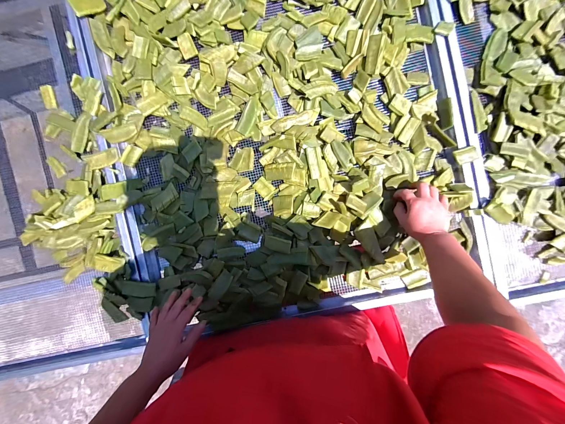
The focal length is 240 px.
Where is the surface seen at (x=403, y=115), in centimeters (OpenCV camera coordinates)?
(26.1, -20.8, 52.5)

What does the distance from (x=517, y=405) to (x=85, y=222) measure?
0.678 meters

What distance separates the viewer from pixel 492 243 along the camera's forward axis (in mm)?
521

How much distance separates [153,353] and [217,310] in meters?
0.167

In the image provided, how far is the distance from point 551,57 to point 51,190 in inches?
42.20

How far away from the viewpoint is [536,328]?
42.45 inches

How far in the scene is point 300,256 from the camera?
513 millimetres

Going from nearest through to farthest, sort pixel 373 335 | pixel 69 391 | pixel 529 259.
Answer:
pixel 373 335 → pixel 529 259 → pixel 69 391

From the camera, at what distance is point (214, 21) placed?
518 millimetres

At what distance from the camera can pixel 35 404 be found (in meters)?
0.885

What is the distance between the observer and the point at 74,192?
1.681 ft

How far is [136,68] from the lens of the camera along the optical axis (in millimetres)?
515

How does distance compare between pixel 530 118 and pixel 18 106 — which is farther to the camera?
pixel 18 106

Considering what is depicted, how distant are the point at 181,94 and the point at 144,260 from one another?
372 mm

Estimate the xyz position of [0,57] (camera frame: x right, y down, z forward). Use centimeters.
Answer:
(-72.2, -39.7, 62.5)

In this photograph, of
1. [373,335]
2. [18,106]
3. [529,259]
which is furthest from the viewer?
[18,106]

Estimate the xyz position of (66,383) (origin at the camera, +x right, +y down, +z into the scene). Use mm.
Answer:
(-816, 647, 922)

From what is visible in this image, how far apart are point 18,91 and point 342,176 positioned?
41.83 inches

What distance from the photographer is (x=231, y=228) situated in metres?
0.533

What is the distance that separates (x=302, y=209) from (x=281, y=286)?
17.4 cm

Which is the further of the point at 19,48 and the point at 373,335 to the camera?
the point at 19,48

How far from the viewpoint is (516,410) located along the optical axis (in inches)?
6.28

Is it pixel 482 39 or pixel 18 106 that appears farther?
pixel 18 106
